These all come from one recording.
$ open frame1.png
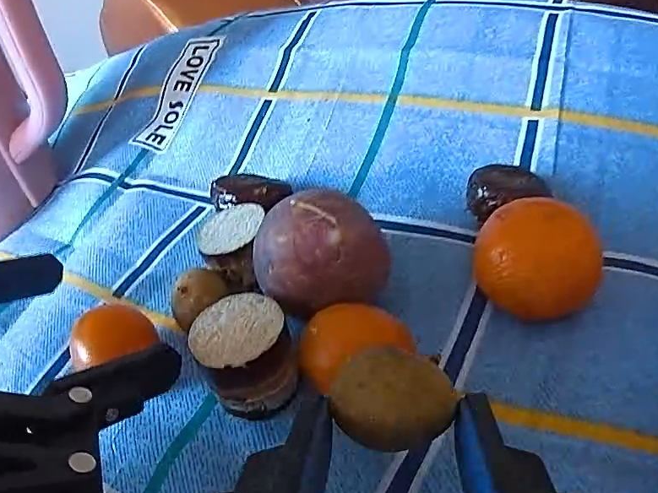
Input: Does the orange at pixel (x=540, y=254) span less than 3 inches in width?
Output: Yep
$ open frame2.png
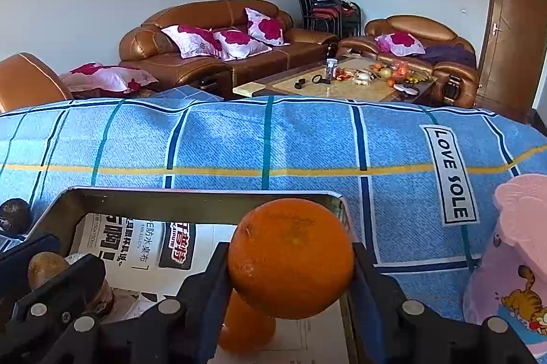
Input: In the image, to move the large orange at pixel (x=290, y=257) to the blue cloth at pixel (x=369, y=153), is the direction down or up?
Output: up
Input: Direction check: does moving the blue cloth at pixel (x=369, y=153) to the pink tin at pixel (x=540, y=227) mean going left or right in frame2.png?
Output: right
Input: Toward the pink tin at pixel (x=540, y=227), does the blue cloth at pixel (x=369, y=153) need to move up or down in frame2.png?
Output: down
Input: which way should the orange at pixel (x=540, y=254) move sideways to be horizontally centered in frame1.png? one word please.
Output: left
